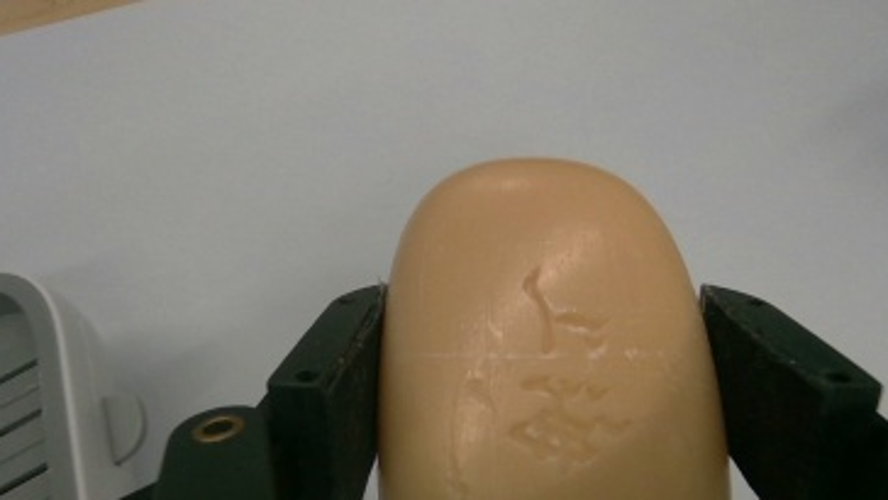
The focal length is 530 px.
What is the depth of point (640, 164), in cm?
26.6
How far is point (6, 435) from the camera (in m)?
0.14
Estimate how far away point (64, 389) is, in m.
0.13
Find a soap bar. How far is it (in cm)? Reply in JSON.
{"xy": [555, 457], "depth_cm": 7.2}
